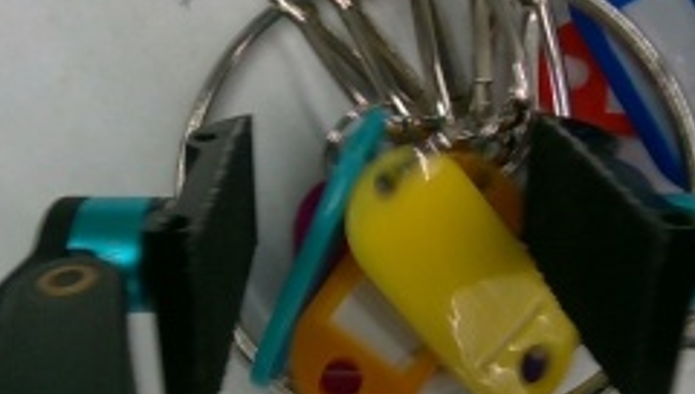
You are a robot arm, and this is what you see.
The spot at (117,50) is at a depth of 122 mm.
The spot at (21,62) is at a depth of 124 mm.
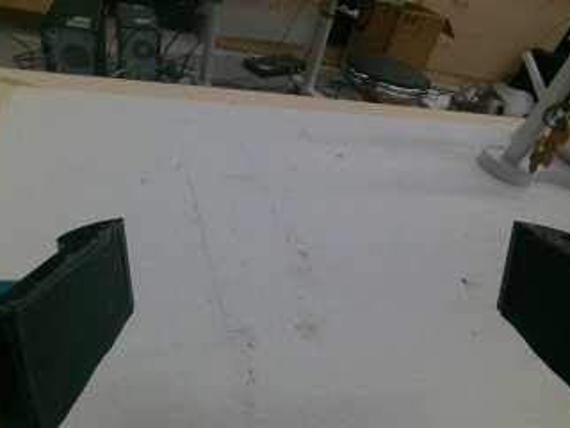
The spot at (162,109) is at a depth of 354 mm.
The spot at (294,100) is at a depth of 486 mm.
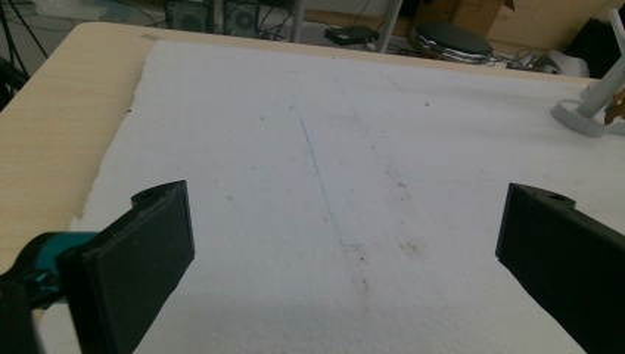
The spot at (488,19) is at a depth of 2064 mm.
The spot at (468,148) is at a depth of 291 mm.
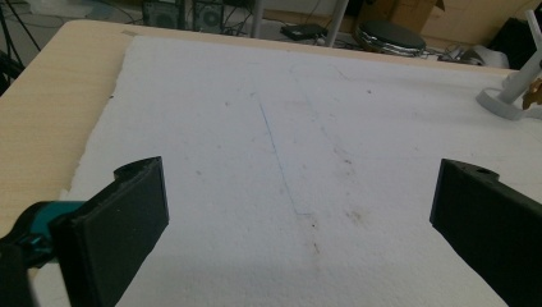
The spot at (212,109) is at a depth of 254 mm.
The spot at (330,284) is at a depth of 156 mm.
